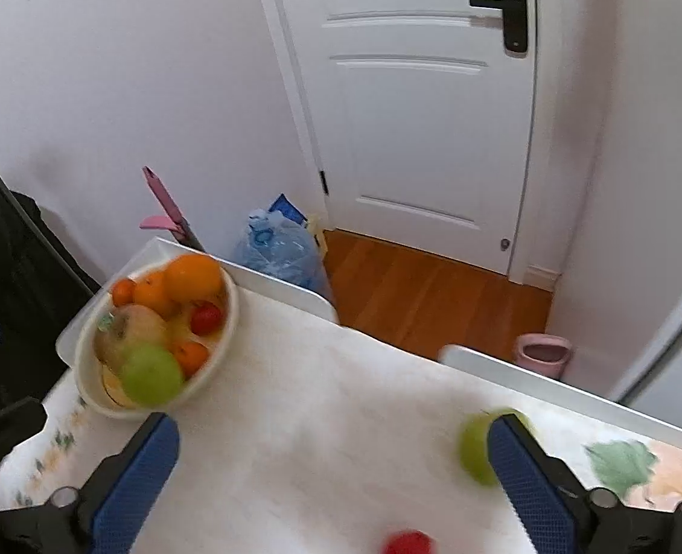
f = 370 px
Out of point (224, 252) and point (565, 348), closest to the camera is point (565, 348).
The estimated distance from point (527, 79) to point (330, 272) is ninety-eight centimetres.
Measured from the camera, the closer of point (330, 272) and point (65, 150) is point (65, 150).
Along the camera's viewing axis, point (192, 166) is ninety-five centimetres out.
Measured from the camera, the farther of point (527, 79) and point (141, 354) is point (527, 79).
